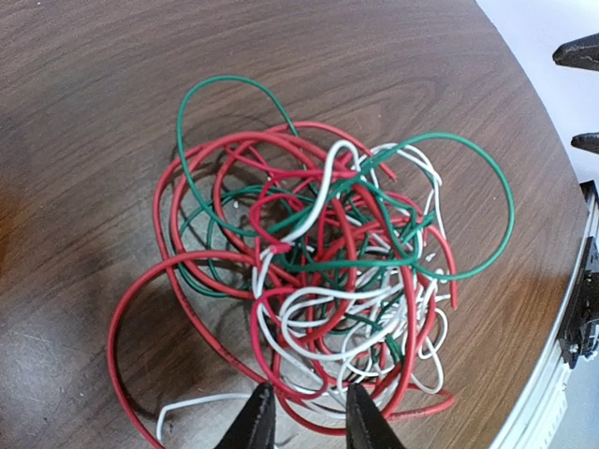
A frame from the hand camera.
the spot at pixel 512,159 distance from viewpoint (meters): 0.26
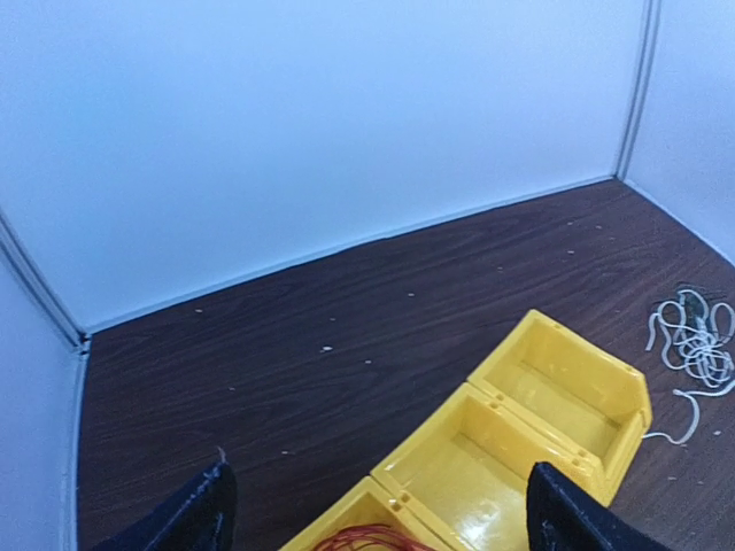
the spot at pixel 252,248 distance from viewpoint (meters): 0.57
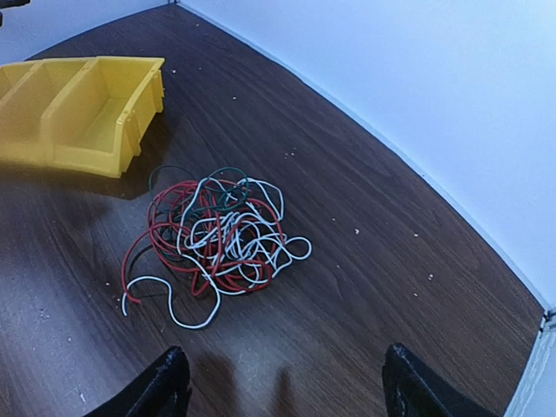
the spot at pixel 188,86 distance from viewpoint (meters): 0.45
